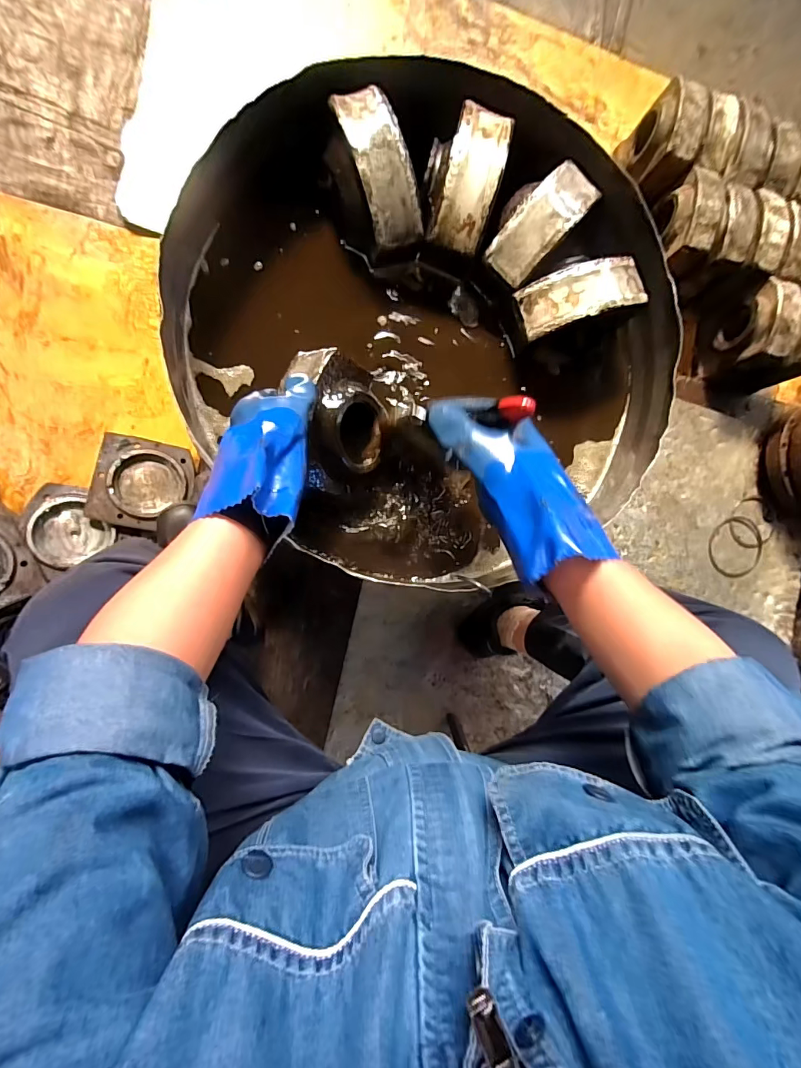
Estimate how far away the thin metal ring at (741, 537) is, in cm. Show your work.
Edges: (714, 569), (758, 525)
Physical size ≈ 14.1 cm
Apparent size = √((758 - 714)² + (569 - 525)²) = 62 px
Focal length ≈ 440 px
Distance from the camera = focal length · physical size / apparent size = 440 · 14.1 / 62 = 100.1 cm
